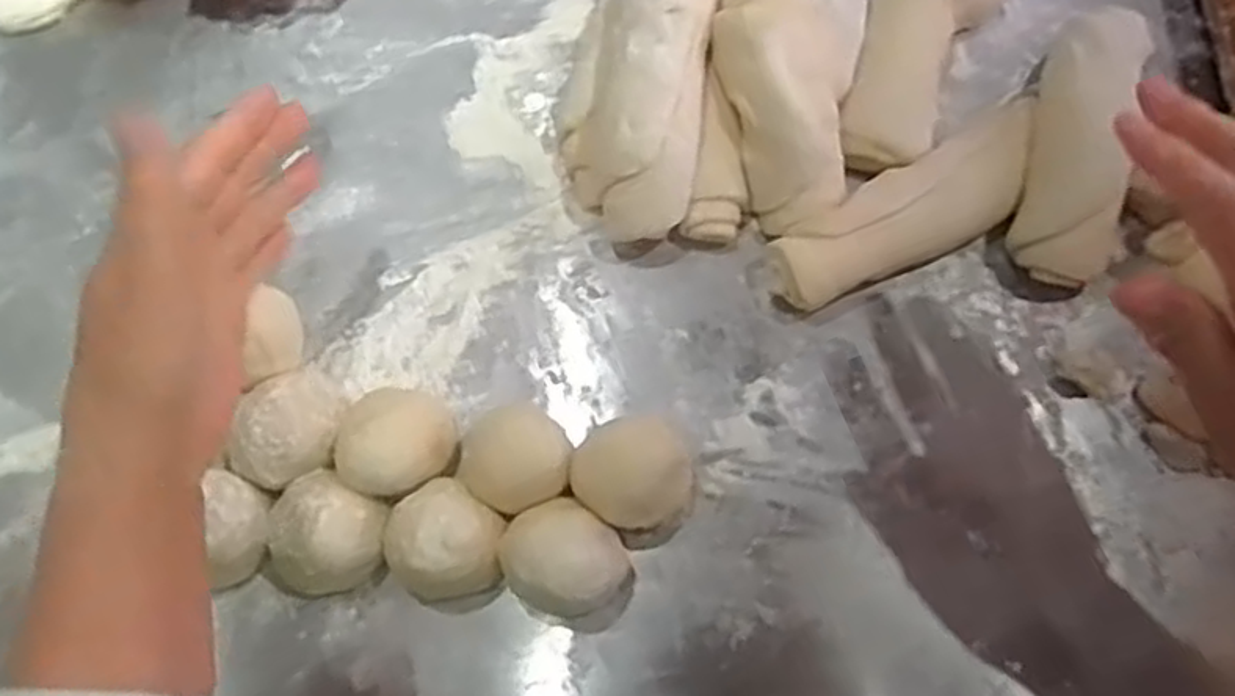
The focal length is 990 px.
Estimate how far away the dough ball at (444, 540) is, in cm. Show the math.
Endpoints: (444, 477), (444, 601)
Actual size ≈ 6.0 cm
Size in the image = 601 - 477 = 124 px
Depth = focal length * actual size / size in the image = 990 * 6.0 / 124 = 47.9 cm
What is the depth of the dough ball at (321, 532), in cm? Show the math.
Endpoints: (324, 468), (324, 595)
Actual size ≈ 6.1 cm
Size in the image = 595 - 468 = 127 px
Depth = focal length * actual size / size in the image = 990 * 6.1 / 127 = 47.6 cm
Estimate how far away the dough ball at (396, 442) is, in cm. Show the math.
Endpoints: (335, 440), (459, 440)
Actual size ≈ 6.1 cm
Size in the image = 459 - 335 = 124 px
Depth = focal length * actual size / size in the image = 990 * 6.1 / 124 = 48.7 cm
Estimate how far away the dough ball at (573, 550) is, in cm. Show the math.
Endpoints: (511, 521), (612, 599)
Actual size ≈ 6.0 cm
Size in the image = sqrt((612 - 511)^2 + (599 - 521)^2) = 128 px
Depth = focal length * actual size / size in the image = 990 * 6.0 / 128 = 46.4 cm
